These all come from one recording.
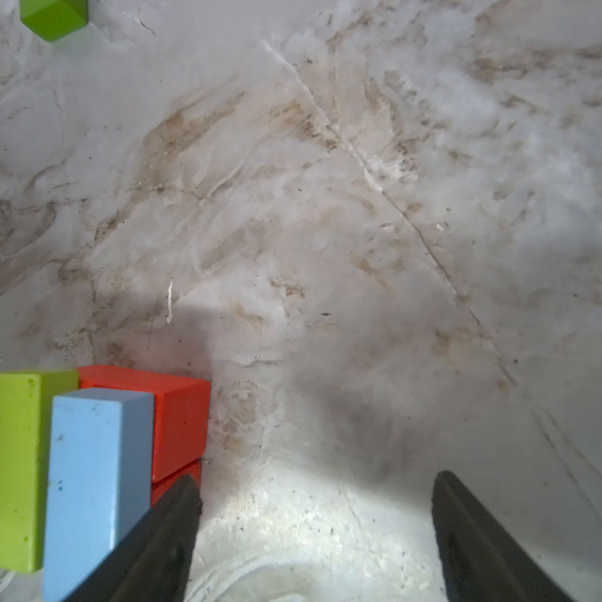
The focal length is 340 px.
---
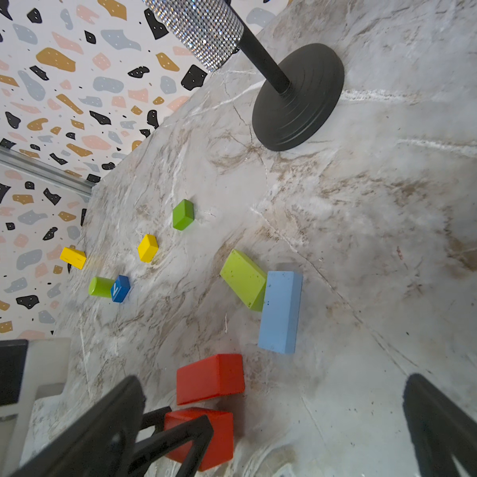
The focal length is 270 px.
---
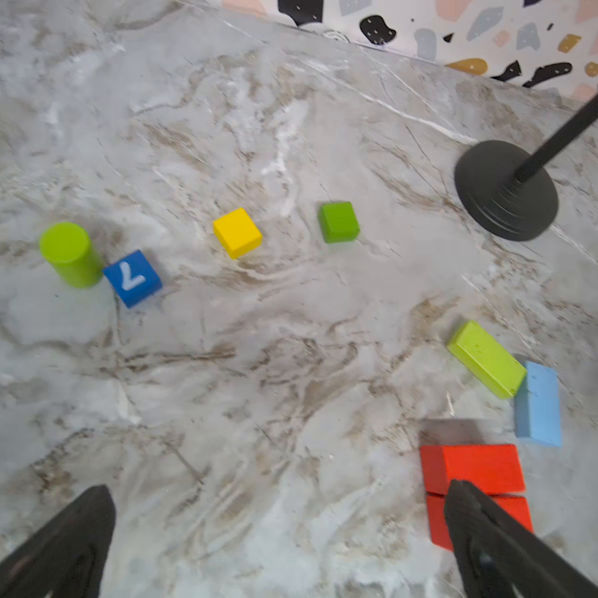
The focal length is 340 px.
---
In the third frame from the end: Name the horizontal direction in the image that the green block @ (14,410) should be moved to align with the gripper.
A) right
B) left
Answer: A)
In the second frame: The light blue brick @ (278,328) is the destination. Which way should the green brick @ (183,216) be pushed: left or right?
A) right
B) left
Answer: A)
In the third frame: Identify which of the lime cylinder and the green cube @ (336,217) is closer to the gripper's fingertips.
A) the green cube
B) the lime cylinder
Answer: B)
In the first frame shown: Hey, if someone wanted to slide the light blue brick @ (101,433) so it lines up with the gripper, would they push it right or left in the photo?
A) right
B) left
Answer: A)
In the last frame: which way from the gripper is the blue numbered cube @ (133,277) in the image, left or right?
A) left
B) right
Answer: A)
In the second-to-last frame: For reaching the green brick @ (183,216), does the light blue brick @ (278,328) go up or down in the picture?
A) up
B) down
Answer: A)
